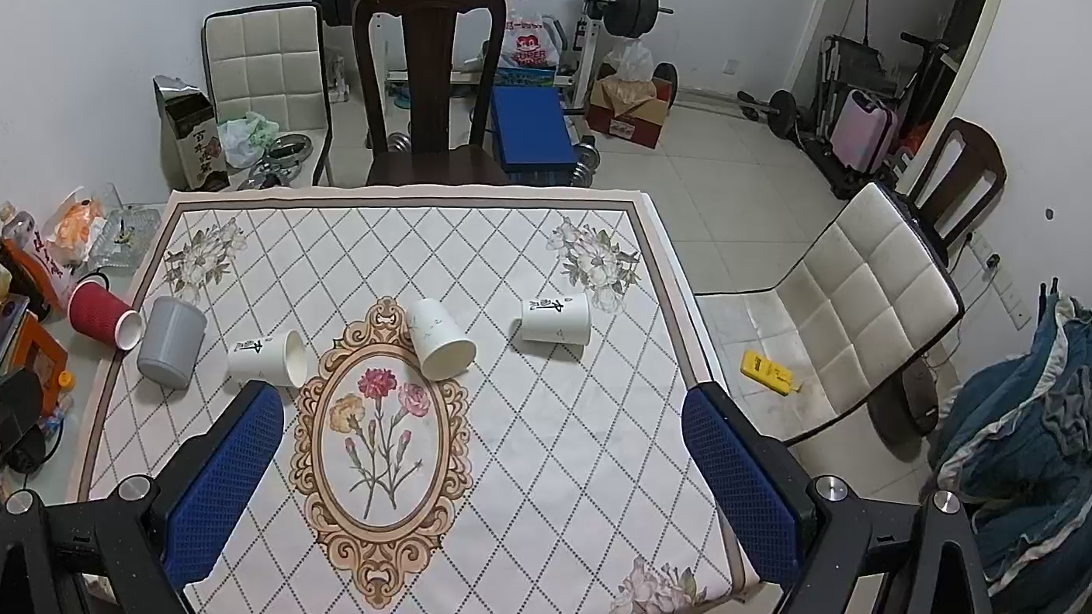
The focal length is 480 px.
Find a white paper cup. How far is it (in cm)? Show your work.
Position in the image: (445, 352)
Edges: (408, 310), (459, 372)
Apparent size = sqrt((459 - 408)^2 + (372 - 310)^2) = 80 px
Actual size ≈ 10.1 cm
Distance = focal length * actual size / apparent size = 480 * 10.1 / 80 = 60.6 cm
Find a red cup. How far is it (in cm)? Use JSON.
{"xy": [104, 317], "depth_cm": 52.4}
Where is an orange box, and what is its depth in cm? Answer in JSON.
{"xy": [639, 125], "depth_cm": 218.9}
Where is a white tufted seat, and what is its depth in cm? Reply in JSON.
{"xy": [871, 296], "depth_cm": 79.9}
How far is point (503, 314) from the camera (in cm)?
66.7
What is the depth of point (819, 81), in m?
2.342
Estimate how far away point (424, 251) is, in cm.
73.6
